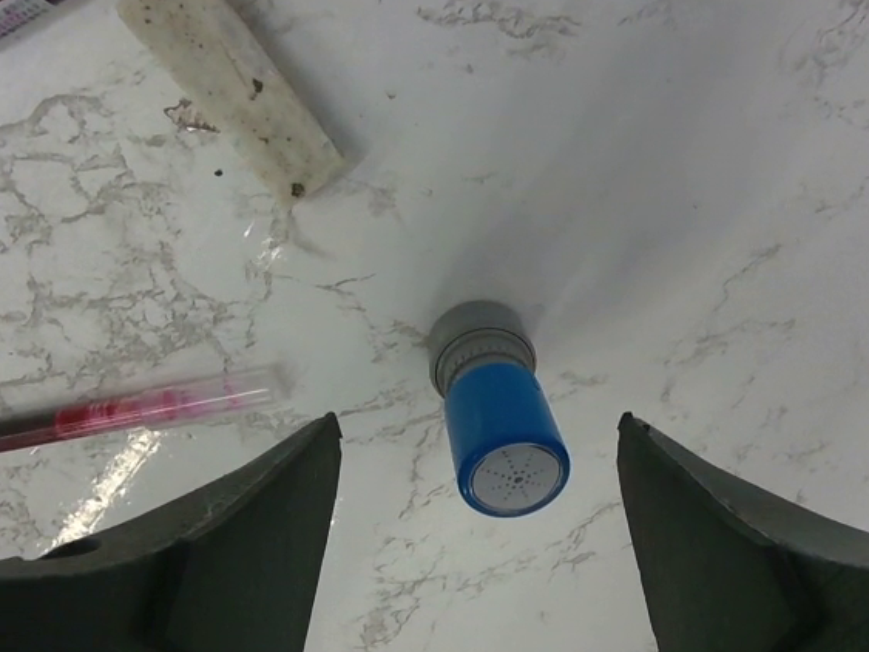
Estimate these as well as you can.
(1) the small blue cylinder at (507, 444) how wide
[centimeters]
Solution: approx. 2.6 cm
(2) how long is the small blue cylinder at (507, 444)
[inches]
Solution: approx. 1.6 in
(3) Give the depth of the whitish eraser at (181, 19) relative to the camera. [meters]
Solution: approx. 0.129 m
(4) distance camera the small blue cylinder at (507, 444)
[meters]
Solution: approx. 0.137 m
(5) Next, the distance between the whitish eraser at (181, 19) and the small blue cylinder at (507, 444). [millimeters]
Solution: approx. 117 mm
